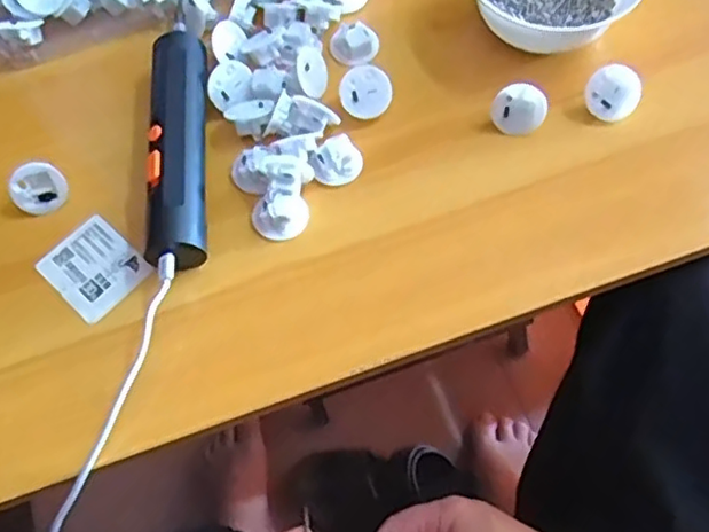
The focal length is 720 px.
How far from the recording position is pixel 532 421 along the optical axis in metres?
0.857

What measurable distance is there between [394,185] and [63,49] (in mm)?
255

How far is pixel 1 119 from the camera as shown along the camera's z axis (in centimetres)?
48.7

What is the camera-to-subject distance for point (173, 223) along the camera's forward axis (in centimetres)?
40.9

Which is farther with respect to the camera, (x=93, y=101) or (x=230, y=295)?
(x=93, y=101)

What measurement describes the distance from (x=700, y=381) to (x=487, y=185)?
6.97 inches

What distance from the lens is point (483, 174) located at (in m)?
0.448

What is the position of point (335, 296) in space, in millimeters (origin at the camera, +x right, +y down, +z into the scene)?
(-11, 18, 421)

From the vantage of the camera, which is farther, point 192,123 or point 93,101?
point 93,101

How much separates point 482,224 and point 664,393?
0.517ft

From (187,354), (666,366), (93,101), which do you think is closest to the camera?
(187,354)

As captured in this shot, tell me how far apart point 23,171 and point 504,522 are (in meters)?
0.362

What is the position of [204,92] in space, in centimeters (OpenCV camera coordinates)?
(-9.6, -11.1, 46.1)

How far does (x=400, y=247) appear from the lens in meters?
0.433

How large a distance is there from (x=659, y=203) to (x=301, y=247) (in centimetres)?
22.6

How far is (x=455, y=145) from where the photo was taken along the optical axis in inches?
18.15

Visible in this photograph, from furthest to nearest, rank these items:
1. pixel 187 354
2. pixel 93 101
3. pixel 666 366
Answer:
pixel 93 101
pixel 666 366
pixel 187 354

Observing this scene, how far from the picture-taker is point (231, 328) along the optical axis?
16.39 inches

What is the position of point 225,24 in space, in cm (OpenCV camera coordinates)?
(-8.6, -16.1, 48.2)

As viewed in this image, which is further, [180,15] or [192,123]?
[180,15]

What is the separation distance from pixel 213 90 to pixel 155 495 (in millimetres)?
486

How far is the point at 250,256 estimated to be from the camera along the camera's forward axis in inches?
17.08

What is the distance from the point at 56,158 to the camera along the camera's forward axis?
0.497 m
